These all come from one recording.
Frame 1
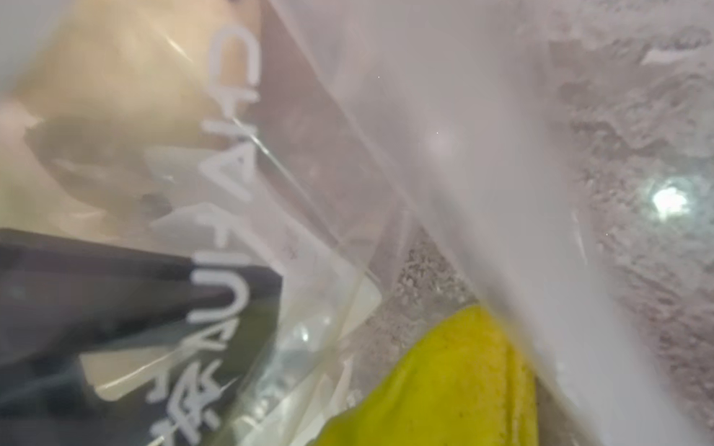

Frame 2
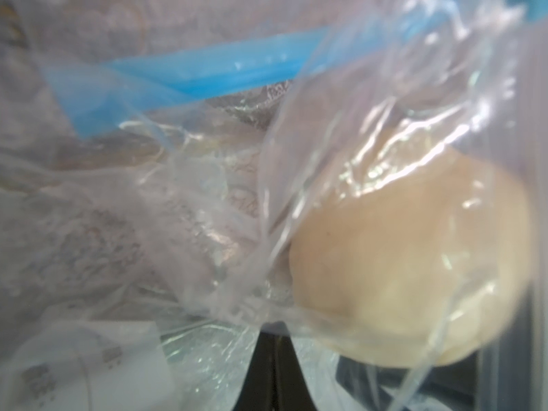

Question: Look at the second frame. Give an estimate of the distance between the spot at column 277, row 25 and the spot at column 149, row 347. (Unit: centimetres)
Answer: Approx. 11.5 cm

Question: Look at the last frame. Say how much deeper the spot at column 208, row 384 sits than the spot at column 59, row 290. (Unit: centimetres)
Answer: Approx. 3.9 cm

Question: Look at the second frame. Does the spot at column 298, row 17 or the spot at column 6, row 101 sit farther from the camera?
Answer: The spot at column 298, row 17

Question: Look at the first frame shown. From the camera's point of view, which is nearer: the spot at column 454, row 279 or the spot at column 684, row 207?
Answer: The spot at column 684, row 207

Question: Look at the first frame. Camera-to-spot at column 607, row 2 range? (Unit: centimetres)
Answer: Approx. 9.4 cm

